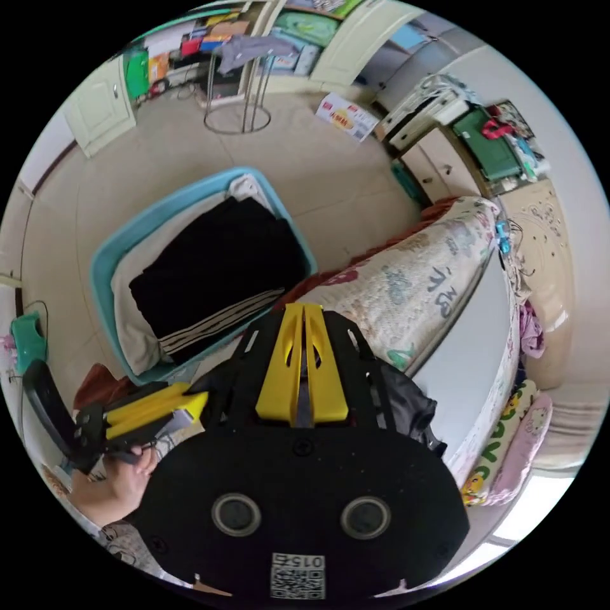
the surface at <371, 338> / the surface at <420, 413> distance - 20.9 cm.
which farther the surface at <288, 288> or the surface at <380, 342> - The surface at <288, 288>.
the surface at <408, 412> range from camera - 28.7 cm.
